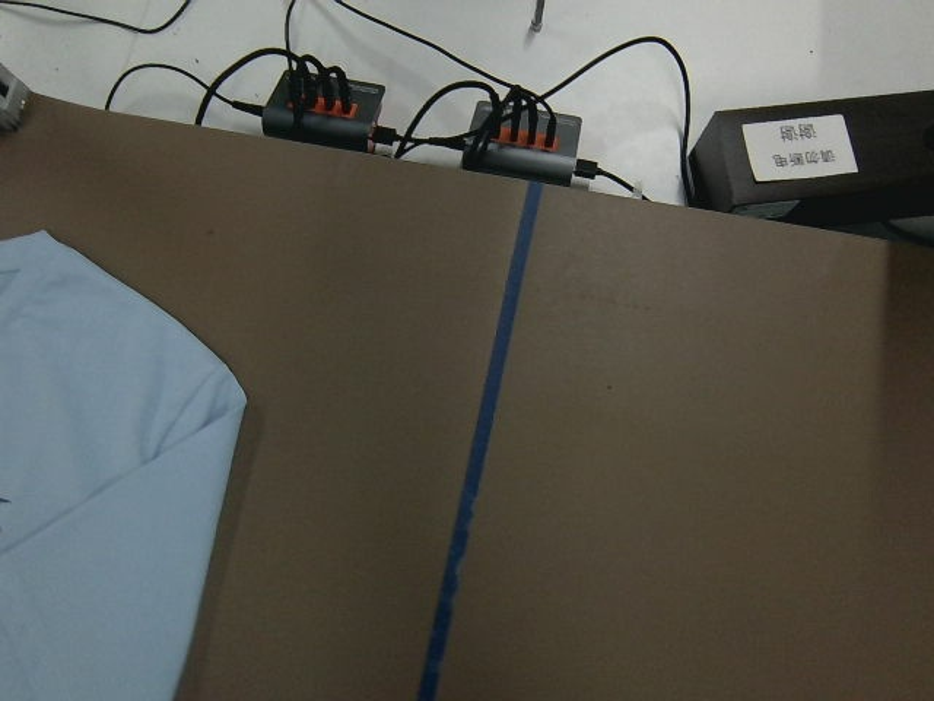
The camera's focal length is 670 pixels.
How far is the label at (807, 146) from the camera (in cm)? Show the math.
True size ≈ 8.0 cm
Edges: (748, 154), (850, 142)
Apparent size = √((850 - 748)² + (154 - 142)²) = 103 px
Depth = focal length × true size / apparent size = 670 × 8.0 / 103 = 52.0 cm
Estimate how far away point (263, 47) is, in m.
0.63
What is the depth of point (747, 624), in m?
0.41
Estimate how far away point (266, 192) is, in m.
0.48
